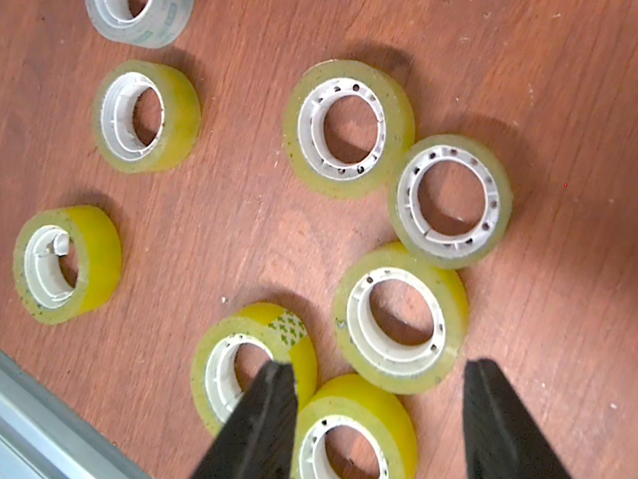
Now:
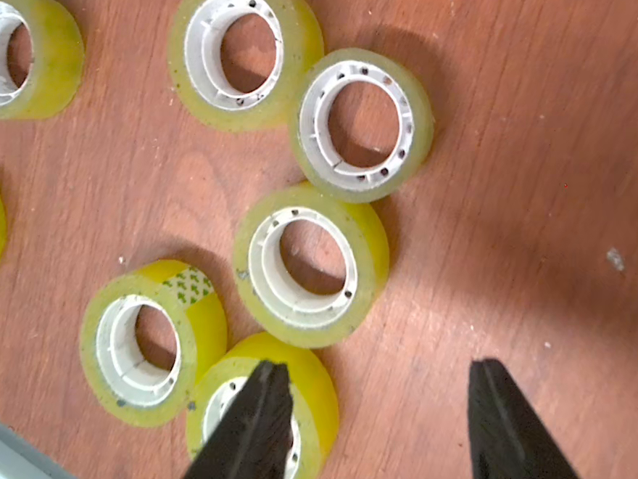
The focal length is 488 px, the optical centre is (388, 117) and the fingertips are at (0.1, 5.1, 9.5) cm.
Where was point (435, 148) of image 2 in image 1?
[513, 222]
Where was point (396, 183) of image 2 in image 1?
[483, 253]
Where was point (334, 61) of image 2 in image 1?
[430, 144]
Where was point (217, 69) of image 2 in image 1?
[321, 140]
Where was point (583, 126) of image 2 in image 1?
out of view
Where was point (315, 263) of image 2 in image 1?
[400, 315]
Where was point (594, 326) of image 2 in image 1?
out of view
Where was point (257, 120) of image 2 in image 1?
[360, 191]
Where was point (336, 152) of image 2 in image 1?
[425, 220]
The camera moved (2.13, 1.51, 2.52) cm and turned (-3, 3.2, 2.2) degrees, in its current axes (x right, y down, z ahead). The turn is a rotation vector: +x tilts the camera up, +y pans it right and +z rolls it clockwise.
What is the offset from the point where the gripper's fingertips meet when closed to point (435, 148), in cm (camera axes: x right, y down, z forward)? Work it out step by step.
Match in image 1: (513, 222)
Lens distortion: small
With the camera's turn undone = (513, 222) rotated by (3, -3.2, -2.2) degrees = (487, 190)
Parallax in x = 487 - 435 = 52 px
Pixels from centre = 487 - 388 = 99 px
Depth = (focal length * move right - pixels from centre * move ahead) / parallax = (488 * 2.13 - 99 * 2.52) / 52 = (1039.44 - 249.48) / 52 = 789.96 / 52 = 15.2 cm
Right of the camera = (x - centre x) * depth / focal length = (435 - 388) * 15.2 / 488 = 1.5 cm
Down from the camera = (y - centre y) * depth / focal length = (148 - 117) * 15.2 / 488 = 1.0 cm
From the fingertips = (right, down, depth) - fingertips = (1.5, 1.0, 15.2) - (0.1, 5.1, 9.5) = (1.4, -4.1, 5.7) cm
Between the fingers? no
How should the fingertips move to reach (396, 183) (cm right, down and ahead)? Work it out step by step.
Match in image 1: (483, 253)
Lens distortion: small
With the camera's turn undone = (483, 253) rotated by (3, -3.2, -2.2) degrees = (458, 222)
Parallax in x = 458 - 396 = 62 px
Pixels from centre = 458 - 388 = 70 px
Depth = (focal length * move right - pixels from centre * move ahead) / parallax = (488 * 2.13 - 70 * 2.52) / 62 = (1039.44 - 176.4) / 62 = 863.04 / 62 = 13.9 cm
Right of the camera ~ 0.2 cm
Down from the camera ~ 1.7 cm
From the fingertips = (right, down, depth) - fingertips = (0.2, 1.7, 13.9) - (0.1, 5.1, 9.5) = (0.1, -3.4, 4.4) cm
Between the fingers? no
